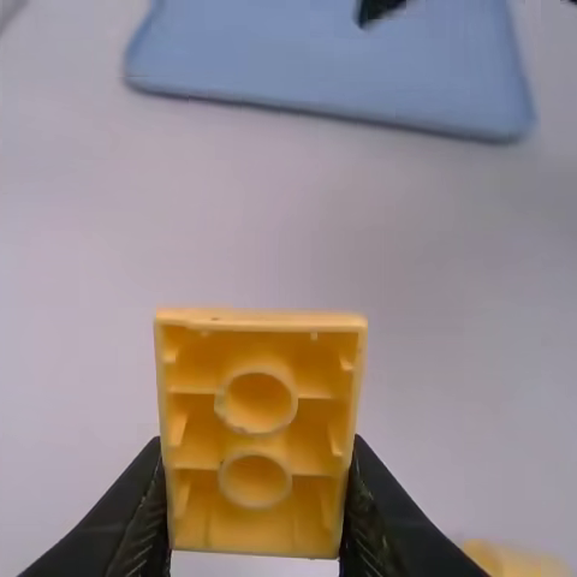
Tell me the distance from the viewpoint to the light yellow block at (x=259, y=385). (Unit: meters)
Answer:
0.076 meters.
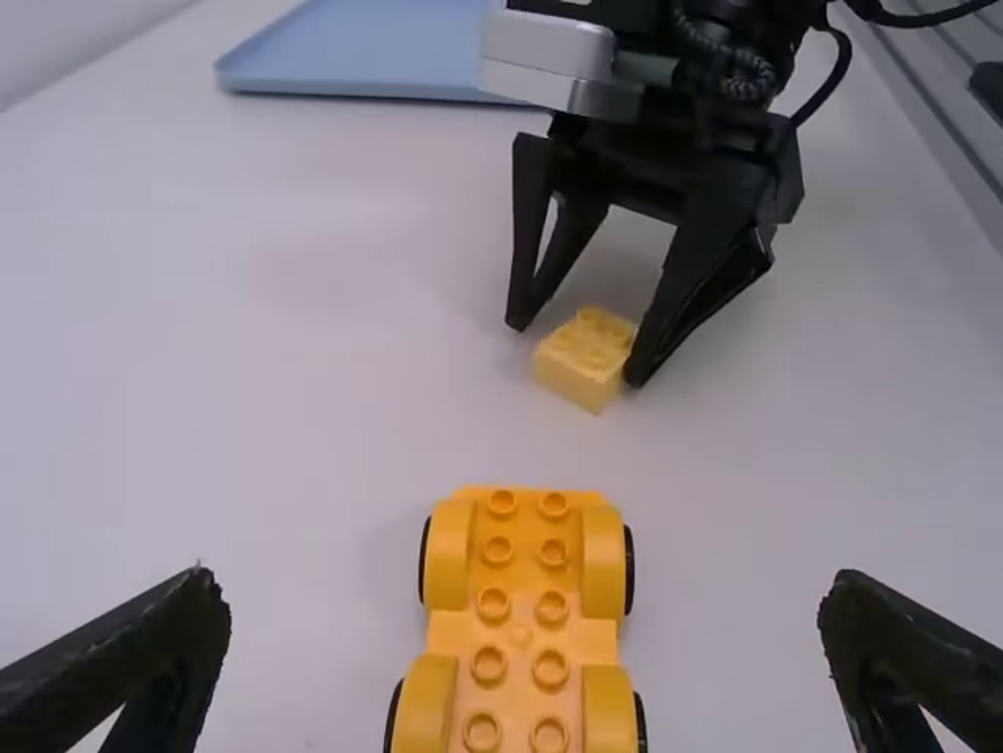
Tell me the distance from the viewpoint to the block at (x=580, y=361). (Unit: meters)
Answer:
0.241 meters.
